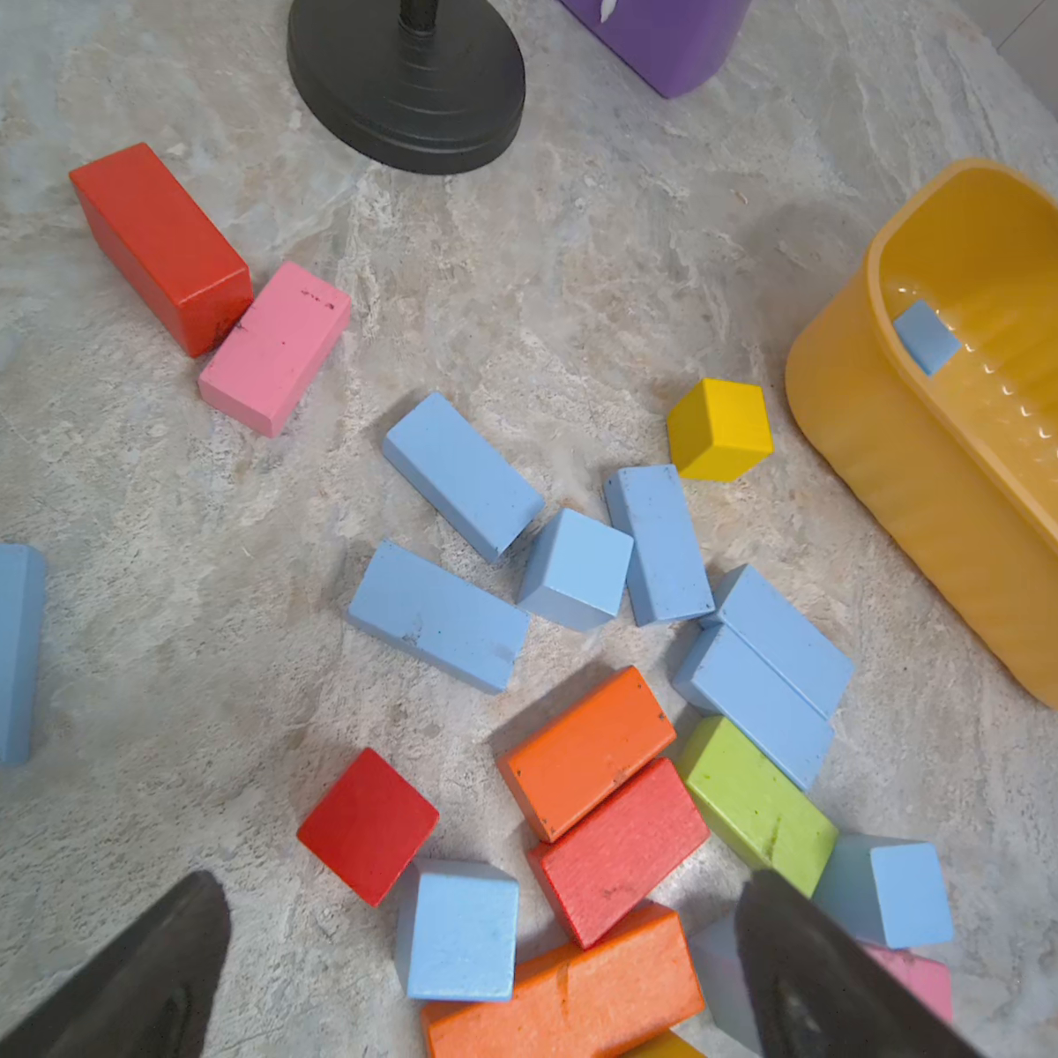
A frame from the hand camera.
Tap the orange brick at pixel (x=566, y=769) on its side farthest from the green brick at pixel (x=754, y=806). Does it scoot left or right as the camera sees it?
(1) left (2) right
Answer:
(2)
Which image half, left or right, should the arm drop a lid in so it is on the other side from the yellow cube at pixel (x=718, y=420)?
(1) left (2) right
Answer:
(1)
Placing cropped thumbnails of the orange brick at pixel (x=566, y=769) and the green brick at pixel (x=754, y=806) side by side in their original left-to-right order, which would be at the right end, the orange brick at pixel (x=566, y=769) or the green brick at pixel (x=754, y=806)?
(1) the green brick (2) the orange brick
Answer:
(1)
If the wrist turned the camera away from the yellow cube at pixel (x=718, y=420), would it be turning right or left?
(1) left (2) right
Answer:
(1)
